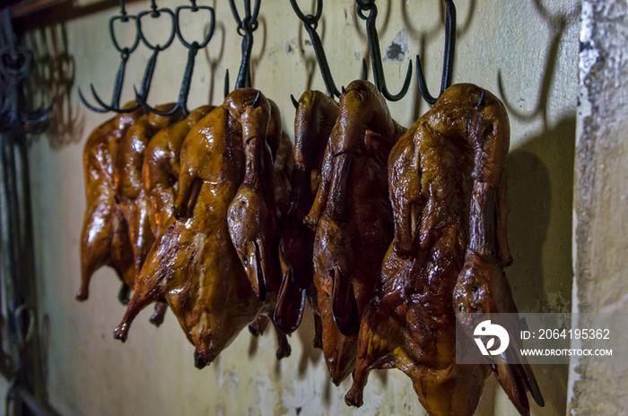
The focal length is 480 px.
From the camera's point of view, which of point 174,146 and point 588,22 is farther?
point 174,146

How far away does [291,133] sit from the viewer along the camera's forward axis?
44.1 inches

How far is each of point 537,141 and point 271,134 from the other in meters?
0.43

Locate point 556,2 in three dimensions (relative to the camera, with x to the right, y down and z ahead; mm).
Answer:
(355, -301, 703)

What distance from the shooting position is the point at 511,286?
772 millimetres

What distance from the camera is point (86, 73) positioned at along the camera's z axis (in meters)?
1.69

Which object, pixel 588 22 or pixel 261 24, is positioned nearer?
pixel 588 22

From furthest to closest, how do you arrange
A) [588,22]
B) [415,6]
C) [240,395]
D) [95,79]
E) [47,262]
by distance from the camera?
[47,262]
[95,79]
[240,395]
[415,6]
[588,22]

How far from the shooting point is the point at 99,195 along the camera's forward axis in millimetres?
1227

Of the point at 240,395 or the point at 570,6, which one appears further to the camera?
the point at 240,395

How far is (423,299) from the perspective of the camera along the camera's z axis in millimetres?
641

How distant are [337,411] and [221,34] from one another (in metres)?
0.97

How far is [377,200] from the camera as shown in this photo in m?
0.73

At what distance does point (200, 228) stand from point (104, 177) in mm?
531

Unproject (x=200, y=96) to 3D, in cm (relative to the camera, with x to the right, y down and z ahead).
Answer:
(-31, -30, 130)

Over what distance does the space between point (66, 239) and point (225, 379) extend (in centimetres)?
94

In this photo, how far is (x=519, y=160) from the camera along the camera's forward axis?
75cm

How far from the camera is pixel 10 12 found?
1729 mm

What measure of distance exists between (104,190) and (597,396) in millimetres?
1125

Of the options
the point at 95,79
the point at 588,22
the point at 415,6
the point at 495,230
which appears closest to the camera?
the point at 588,22

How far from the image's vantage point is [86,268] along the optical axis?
3.95 feet

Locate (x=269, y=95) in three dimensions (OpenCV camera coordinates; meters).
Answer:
(-0.11, -0.27, 1.16)

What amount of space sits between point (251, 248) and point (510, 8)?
55 centimetres
